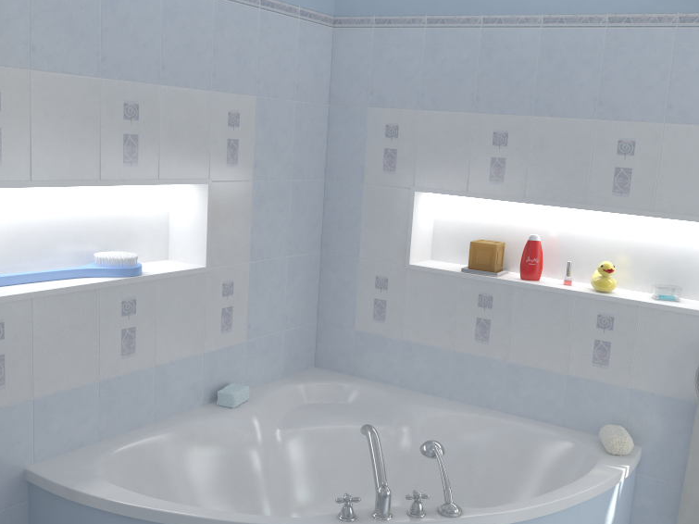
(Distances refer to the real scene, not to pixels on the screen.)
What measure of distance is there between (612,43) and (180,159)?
64.4 inches

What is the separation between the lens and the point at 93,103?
266 centimetres

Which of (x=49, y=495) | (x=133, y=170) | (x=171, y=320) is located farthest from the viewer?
(x=171, y=320)

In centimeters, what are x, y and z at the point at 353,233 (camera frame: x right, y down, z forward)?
(2, -13, 371)

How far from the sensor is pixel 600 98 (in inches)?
120

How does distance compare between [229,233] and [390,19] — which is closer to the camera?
[229,233]

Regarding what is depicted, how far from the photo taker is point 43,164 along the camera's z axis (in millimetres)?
2539

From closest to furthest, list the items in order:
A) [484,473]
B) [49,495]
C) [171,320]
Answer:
1. [49,495]
2. [171,320]
3. [484,473]

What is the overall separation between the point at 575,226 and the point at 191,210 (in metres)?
1.54

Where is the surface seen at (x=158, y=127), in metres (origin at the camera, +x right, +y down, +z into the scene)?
(-0.66, -0.46, 2.90)

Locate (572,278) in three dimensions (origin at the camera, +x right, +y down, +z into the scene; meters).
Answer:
(0.93, 0.07, 3.36)

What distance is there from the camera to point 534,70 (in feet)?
10.4

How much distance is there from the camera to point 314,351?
12.7 feet

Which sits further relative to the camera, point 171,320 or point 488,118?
point 488,118

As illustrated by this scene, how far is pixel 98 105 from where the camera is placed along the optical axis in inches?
105

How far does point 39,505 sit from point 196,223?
44.9 inches

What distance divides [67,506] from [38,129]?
3.74 ft

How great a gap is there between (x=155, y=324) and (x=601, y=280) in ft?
5.54

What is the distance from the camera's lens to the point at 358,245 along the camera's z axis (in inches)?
146

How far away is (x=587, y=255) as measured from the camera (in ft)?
10.9

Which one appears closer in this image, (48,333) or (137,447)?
(48,333)

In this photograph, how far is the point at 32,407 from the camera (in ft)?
8.59

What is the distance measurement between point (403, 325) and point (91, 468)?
1.48m
